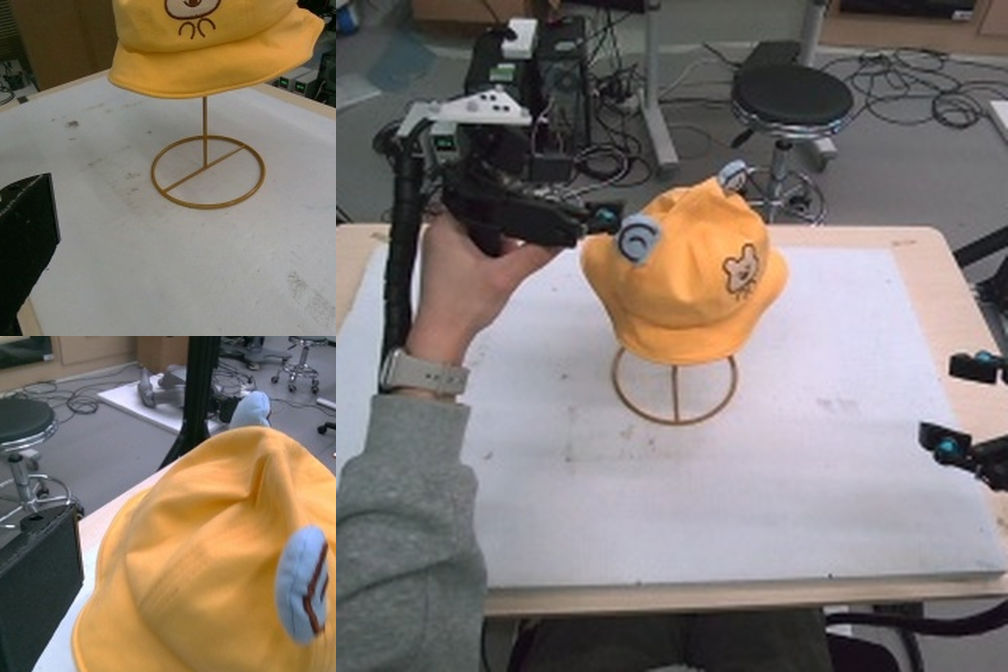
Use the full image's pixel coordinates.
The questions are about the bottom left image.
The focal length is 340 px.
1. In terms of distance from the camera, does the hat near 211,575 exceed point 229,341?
No
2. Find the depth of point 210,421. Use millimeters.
About 2203 millimeters from the camera.
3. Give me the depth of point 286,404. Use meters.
Point 286,404 sits about 2.638 meters away.
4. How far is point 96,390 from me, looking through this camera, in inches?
Point 96,390 sits about 102.1 inches away.
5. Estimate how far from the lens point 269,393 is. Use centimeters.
Looks like 279.7 centimeters.
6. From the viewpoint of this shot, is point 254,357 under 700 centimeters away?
Yes
